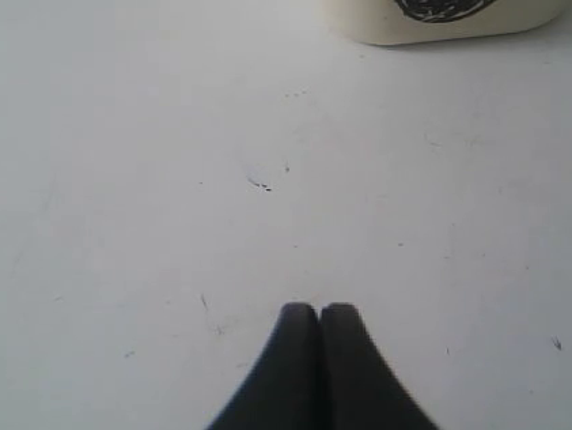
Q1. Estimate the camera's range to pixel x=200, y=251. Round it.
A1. 30 centimetres

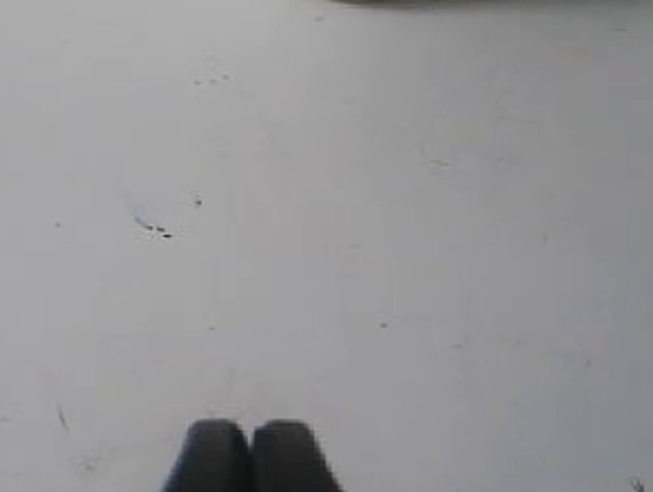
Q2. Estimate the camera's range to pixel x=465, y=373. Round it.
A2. 28 centimetres

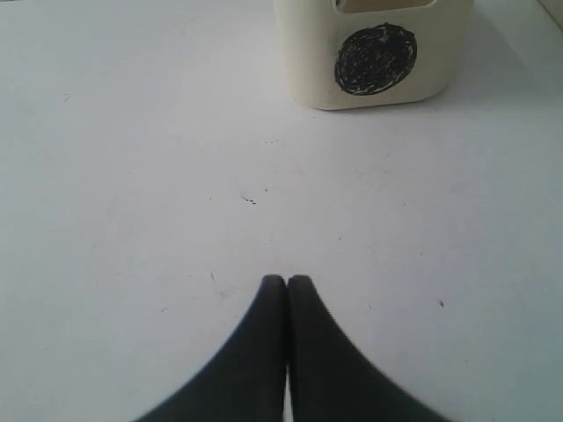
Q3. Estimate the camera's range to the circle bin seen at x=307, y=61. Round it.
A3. 36 centimetres

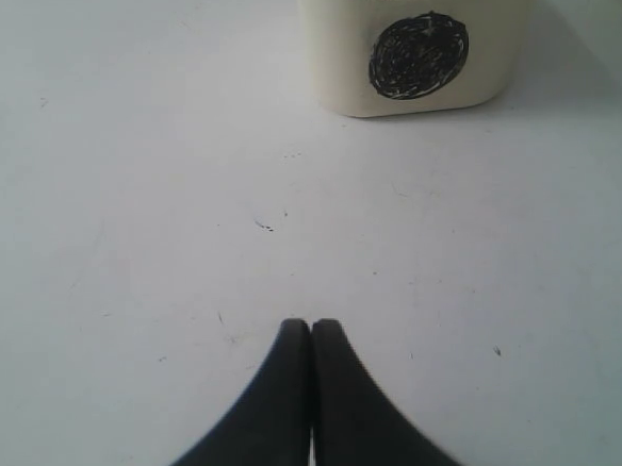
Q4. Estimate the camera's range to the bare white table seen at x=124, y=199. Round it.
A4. 35 centimetres

